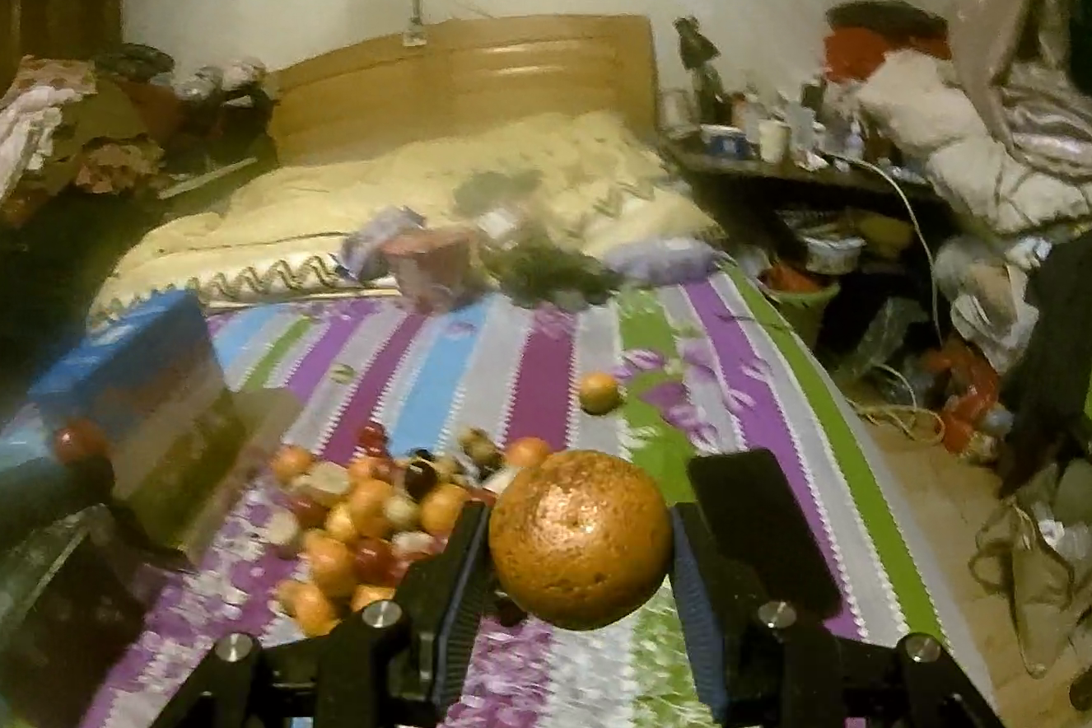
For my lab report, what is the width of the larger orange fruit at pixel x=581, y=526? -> 39mm
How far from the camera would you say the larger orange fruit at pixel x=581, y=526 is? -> 102mm
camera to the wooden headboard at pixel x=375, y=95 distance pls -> 1486mm
